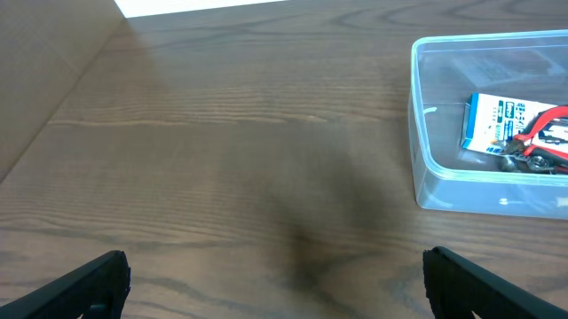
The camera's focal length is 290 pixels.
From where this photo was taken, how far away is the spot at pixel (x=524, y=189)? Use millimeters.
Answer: Approximately 237 millimeters.
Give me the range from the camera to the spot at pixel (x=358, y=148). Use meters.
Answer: It's 0.383 meters away.
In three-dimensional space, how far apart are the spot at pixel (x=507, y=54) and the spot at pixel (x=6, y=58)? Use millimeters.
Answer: Around 732 millimeters.
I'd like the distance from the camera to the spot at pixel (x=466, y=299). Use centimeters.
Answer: 7.6 centimeters or so.
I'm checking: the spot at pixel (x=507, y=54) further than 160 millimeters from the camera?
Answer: Yep.
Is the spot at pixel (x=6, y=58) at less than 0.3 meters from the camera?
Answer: Nope.
